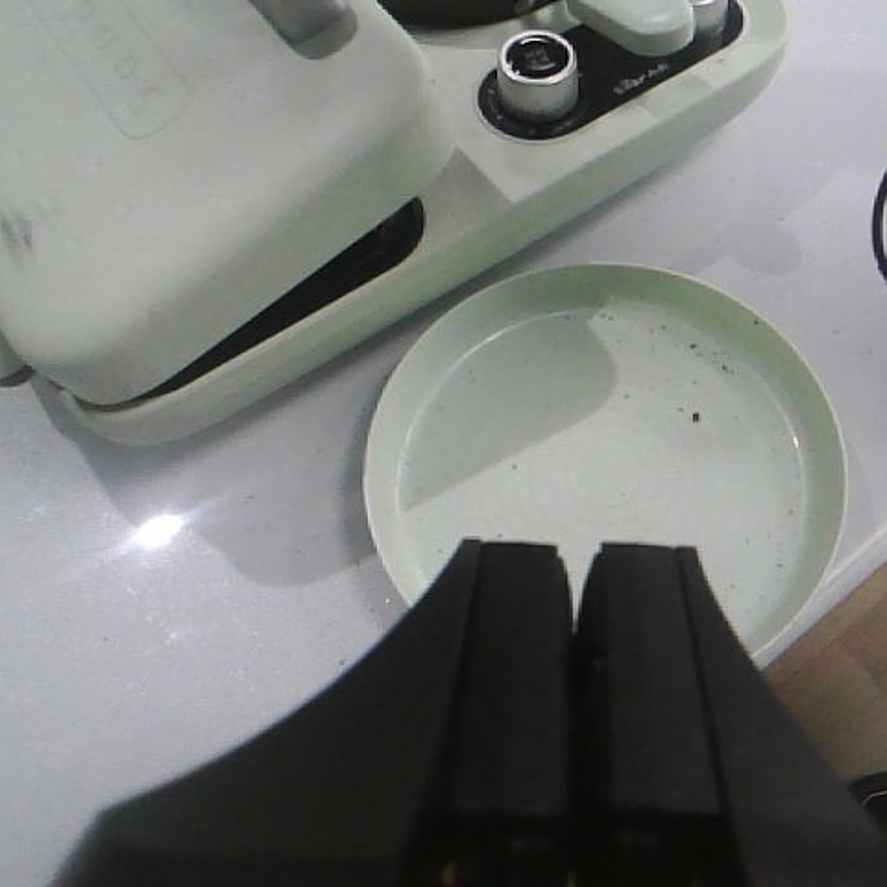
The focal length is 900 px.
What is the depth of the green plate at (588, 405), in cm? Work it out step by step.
Actual span ≈ 18.4 cm
Edge pixels: (377, 409), (844, 485)
Span in pixels = √((844 - 377)² + (485 - 409)²) = 473 px
Distance = focal length × actual span / span in pixels = 900 × 18.4 / 473 = 35.0 cm
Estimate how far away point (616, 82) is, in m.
0.39
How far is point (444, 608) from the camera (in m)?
0.10
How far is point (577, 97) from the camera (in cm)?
38.2
